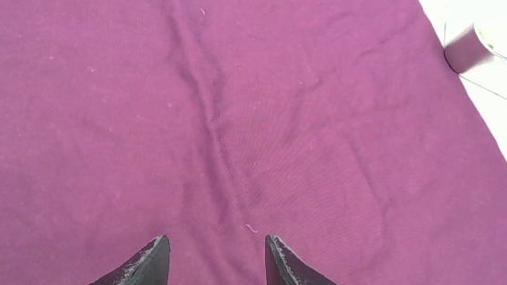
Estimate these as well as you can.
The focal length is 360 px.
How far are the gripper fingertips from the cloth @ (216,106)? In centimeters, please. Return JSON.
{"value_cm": 16.8}
